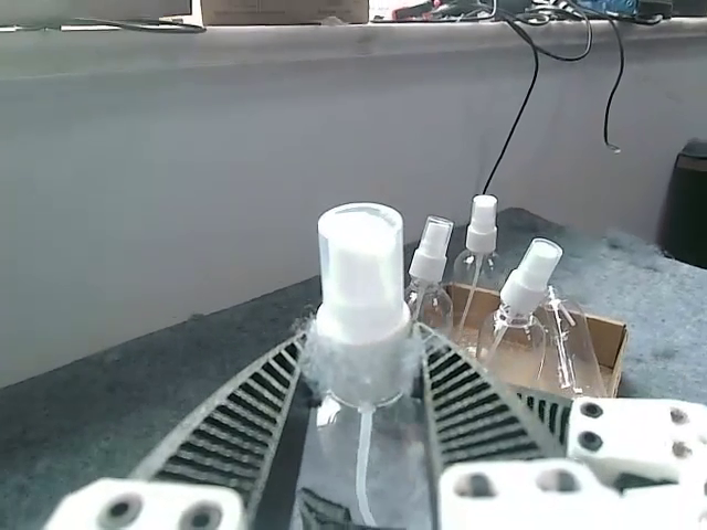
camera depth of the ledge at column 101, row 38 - 350 mm
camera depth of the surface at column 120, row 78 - 398 mm
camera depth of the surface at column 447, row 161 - 645 mm
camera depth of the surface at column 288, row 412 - 103 mm
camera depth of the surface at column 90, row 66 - 361 mm
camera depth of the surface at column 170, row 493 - 71 mm
